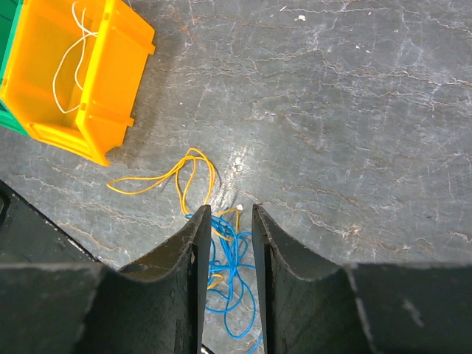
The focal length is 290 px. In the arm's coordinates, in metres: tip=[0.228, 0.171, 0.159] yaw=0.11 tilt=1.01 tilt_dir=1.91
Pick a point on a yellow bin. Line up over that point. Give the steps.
Yellow bin: pixel (89, 130)
Where the gripper would land: (279, 207)
Gap right in the image ~ -0.171 m
Gap up in the image ~ 0.075 m
Image right, in the arm's axes = (cos(yaw), sin(yaw)) = (cos(0.11), sin(0.11)) = (0.994, 0.110)
Image up, in the arm's axes = (-sin(yaw), cos(yaw)) = (-0.110, 0.994)
Move = gap right * image right + gap up * image up = -0.171 * (0.994, 0.110) + 0.075 * (-0.110, 0.994) = (-0.178, 0.056) m
New position = tip + move = (0.228, 0.171) + (-0.178, 0.056) = (0.050, 0.227) m
Distance to move = sqrt((-0.178)**2 + 0.056**2) = 0.187 m
Lined up to begin with (within 0.02 m)? 0.187 >= 0.02, so no
